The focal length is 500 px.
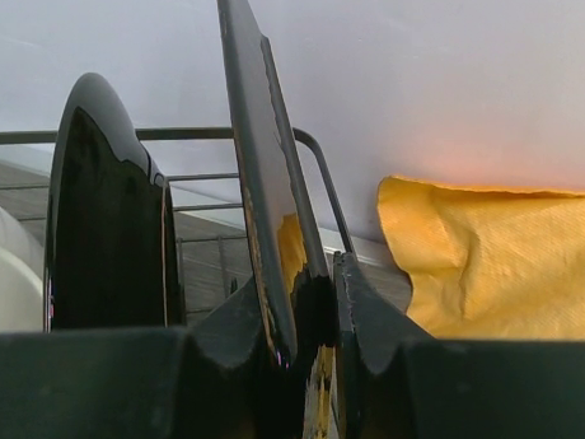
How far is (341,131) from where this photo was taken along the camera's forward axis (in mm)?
371

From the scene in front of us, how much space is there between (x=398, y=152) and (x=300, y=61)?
10.0cm

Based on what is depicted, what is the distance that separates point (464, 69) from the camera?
0.311 meters

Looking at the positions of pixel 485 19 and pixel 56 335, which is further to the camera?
pixel 485 19

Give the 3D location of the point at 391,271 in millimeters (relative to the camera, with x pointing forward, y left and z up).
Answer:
(420, -84, -44)

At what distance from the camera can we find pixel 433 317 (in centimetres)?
38.1

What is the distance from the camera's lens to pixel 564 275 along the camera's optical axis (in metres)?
0.325

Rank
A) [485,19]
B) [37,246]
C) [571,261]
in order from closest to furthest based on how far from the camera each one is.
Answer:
[485,19] < [37,246] < [571,261]

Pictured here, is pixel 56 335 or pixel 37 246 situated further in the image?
pixel 37 246

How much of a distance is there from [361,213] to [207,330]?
1.134ft

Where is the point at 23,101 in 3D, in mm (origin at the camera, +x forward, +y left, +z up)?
(429, 227, 100)

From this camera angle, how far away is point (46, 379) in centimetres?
3.4

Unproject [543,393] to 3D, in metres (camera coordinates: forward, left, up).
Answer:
(0.031, -0.016, -0.011)

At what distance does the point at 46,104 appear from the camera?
0.427m

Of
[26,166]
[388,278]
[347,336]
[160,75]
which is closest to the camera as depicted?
[347,336]

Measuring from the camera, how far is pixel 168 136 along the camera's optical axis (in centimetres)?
32.7

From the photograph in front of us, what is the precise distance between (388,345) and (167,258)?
0.144 meters

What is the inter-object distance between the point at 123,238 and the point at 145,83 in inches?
9.52

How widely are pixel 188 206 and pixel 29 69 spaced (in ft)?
0.539

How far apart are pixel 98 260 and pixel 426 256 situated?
11.12 inches

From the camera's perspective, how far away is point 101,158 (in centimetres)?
17.4

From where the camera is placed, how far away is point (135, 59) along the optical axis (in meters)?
0.369

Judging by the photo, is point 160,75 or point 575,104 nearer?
point 575,104
